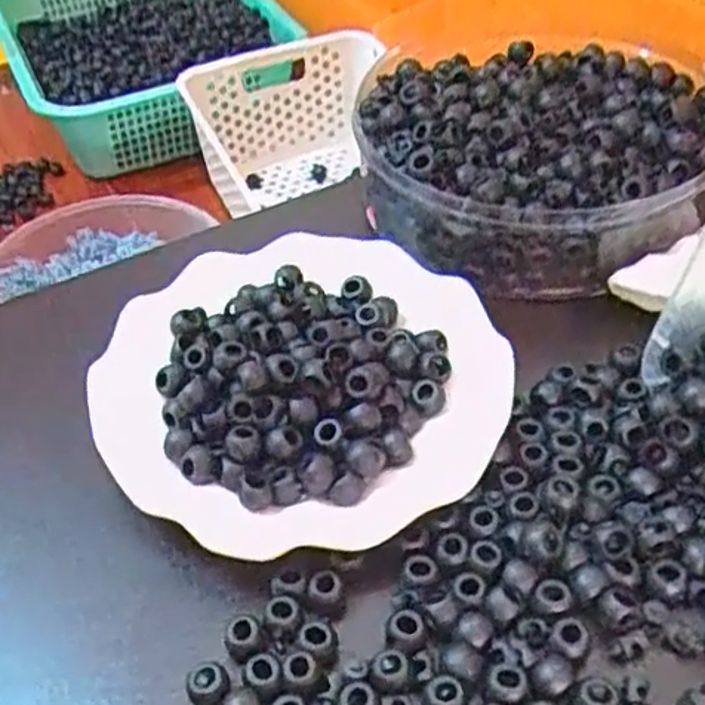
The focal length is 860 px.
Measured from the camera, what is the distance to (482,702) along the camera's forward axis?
0.290 meters

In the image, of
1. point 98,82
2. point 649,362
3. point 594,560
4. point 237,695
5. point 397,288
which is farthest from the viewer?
point 98,82

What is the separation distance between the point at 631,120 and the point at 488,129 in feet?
0.246

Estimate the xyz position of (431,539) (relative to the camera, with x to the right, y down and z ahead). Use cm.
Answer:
(3.1, 7.4, 33.8)

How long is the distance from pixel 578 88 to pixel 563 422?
19.8cm

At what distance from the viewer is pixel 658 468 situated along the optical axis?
35.2 centimetres

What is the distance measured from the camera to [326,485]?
34.4 cm

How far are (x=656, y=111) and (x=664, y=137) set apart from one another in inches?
0.88

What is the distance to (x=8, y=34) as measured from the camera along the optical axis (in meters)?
1.139

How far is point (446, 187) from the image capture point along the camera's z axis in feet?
1.378

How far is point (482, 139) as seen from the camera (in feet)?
1.438

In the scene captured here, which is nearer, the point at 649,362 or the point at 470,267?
the point at 649,362

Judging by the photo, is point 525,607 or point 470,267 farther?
point 470,267

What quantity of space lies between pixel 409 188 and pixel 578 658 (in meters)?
0.241

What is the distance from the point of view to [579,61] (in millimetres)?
491

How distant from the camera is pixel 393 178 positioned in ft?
1.480

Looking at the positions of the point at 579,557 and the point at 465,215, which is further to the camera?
the point at 465,215

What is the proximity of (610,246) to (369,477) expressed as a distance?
0.569 ft

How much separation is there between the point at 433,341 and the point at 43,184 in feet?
2.289

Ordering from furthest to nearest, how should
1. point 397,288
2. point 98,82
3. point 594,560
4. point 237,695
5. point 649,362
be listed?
point 98,82 > point 397,288 > point 649,362 > point 594,560 > point 237,695

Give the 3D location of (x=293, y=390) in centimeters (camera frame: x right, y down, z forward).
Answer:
(-2.5, 1.6, 36.0)

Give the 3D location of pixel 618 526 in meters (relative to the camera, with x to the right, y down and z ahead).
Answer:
(0.100, 0.066, 0.329)

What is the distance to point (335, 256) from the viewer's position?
1.506 ft
